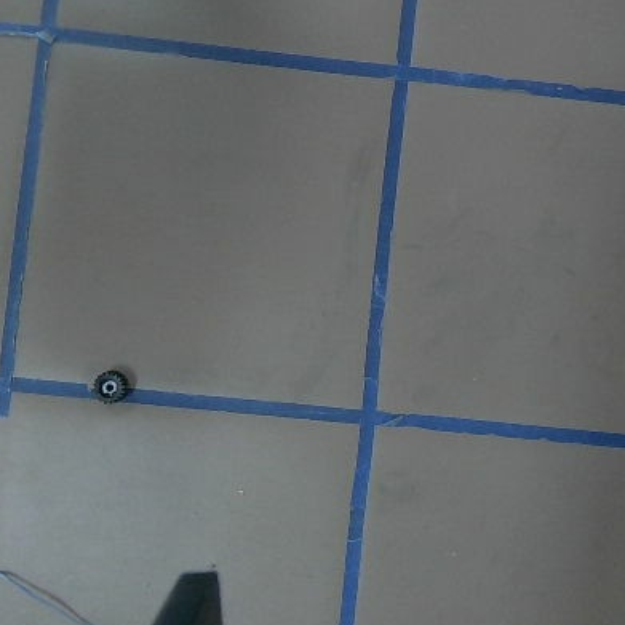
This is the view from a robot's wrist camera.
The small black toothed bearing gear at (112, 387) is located 38.9 centimetres from the end effector's fingertips.
